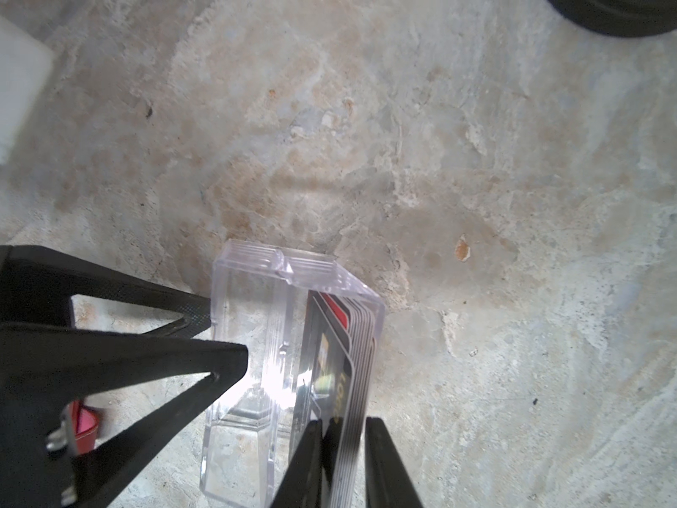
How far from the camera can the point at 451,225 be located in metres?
0.15

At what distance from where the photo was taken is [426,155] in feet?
0.49

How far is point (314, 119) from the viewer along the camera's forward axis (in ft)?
0.50

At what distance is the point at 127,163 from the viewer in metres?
0.16

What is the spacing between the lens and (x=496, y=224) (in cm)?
14.9

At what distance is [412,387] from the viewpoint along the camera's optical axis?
0.531 feet

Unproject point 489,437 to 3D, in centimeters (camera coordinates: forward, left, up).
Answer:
(16.1, -9.0, -10.3)

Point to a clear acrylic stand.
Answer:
(251, 316)

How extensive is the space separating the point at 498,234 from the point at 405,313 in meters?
0.06

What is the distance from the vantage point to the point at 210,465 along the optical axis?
0.18 metres

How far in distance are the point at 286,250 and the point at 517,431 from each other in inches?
6.58

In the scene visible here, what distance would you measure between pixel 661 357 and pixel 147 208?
0.29 meters

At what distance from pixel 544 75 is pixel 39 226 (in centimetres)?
28.1

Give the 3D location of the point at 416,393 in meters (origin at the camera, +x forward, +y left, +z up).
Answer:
(0.162, -0.046, -0.077)

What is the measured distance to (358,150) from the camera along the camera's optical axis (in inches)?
5.97
